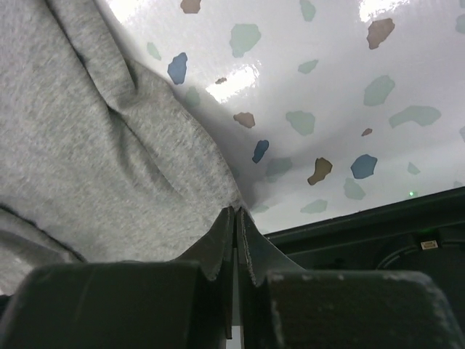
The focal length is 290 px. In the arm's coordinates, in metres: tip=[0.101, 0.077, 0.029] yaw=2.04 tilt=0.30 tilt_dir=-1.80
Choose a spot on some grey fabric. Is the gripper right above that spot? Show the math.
Grey fabric: at (112, 174)
Going straight down, the gripper lands at: (246, 180)
Gap right in the image ≈ -0.084 m
Gap up in the image ≈ -0.002 m
Image right, in the arm's axes = (cos(yaw), sin(yaw)) = (cos(2.04), sin(2.04)) = (-0.452, 0.892)
Image up, in the arm's axes = (-sin(yaw), cos(yaw)) = (-0.892, -0.452)
Move = gap right * image right + gap up * image up = -0.084 * (-0.452, 0.892) + (-0.002) * (-0.892, -0.452) = (0.040, -0.074) m
Target = tip + move = (0.101, 0.077) + (0.040, -0.074) = (0.141, 0.003) m
Length of the move = sqrt(0.040^2 + (-0.074)^2) = 0.084 m
Lined up (within 0.02 m)? 0.084 >= 0.02, so no
